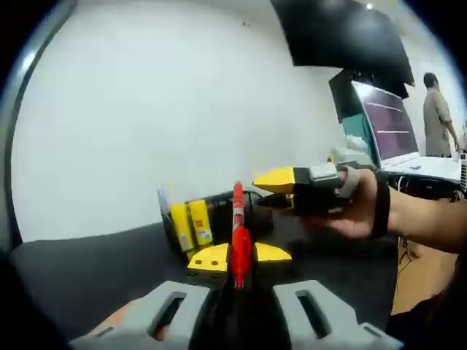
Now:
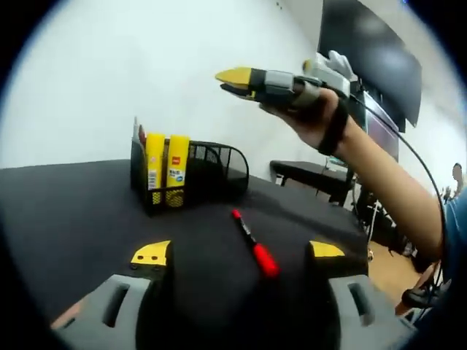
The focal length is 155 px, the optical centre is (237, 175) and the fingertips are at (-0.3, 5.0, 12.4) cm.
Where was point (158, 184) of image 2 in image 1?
[190, 244]
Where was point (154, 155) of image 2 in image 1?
[180, 223]
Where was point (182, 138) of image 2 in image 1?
[200, 204]
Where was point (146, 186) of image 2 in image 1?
[180, 248]
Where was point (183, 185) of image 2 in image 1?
[212, 241]
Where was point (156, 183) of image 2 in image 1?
[188, 244]
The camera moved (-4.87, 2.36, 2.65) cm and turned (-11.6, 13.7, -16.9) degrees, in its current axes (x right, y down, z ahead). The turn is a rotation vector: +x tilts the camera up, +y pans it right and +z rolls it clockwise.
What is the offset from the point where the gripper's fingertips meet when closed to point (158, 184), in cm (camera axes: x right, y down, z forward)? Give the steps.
Same point in image 1: (190, 244)
Lens distortion: small
Without the rotation = (190, 244) rotated by (11.6, -13.7, 16.9) degrees = (135, 193)
Shift in x = 135 - 158 = -23 px
Pixels from centre = 135 - 237 = -102 px
Depth = (focal length * move right - pixels from centre * move ahead) / shift = (155 * (-4.87) - (-102) * 2.65) / (-23) = (-754.85 - (-270.3)) / (-23) = -484.55 / (-23) = 21.1 cm
Right of the camera: about -11.8 cm
Down from the camera: about 1.3 cm
From the fingertips = (right, down, depth) - fingertips = (-11.8, 1.3, 21.1) - (-0.3, 5.0, 12.4) = (-11.5, -3.7, 8.7) cm
Would the fingertips close on that exact spot? no
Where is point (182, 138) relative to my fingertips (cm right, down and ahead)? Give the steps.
Same point in image 1: (200, 204)
Lens distortion: small
Without the rotation = (200, 204) rotated by (11.6, -13.7, 16.9) degrees = (156, 155)
Shift in x = 156 - 182 = -26 px
Pixels from centre = 156 - 237 = -81 px
Depth = (focal length * move right - pixels from centre * move ahead) / shift = (155 * (-4.87) - (-81) * 2.65) / (-26) = (-754.85 - (-214.65)) / (-26) = -540.2 / (-26) = 20.8 cm
Right of the camera: about -7.8 cm
Down from the camera: about -5.3 cm
From the fingertips = (right, down, depth) - fingertips = (-7.8, -5.3, 20.8) - (-0.3, 5.0, 12.4) = (-7.5, -10.3, 8.4) cm
Would the fingertips close on that exact spot? no
